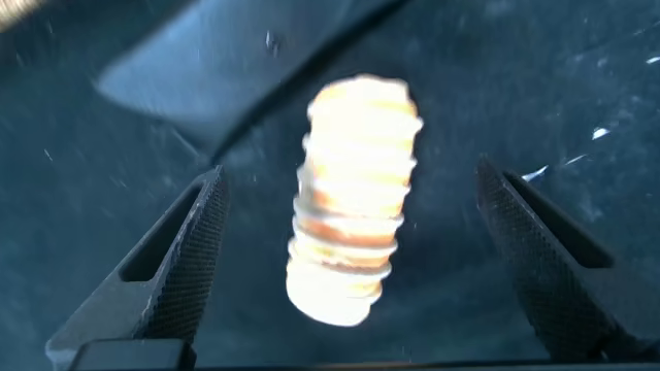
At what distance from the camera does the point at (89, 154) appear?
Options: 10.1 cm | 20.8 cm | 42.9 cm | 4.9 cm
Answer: 20.8 cm
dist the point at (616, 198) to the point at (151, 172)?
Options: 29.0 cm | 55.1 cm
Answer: 29.0 cm
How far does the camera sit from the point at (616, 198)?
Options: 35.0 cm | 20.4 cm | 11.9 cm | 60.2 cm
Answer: 20.4 cm
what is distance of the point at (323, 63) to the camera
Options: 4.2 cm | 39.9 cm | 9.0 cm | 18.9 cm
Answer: 18.9 cm
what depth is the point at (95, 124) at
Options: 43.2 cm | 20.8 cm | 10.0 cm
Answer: 20.8 cm
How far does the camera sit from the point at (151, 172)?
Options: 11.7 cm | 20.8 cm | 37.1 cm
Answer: 20.8 cm
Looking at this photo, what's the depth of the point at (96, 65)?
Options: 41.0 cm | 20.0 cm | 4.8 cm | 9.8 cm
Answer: 20.0 cm
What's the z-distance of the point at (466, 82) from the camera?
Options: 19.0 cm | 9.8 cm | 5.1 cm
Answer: 19.0 cm
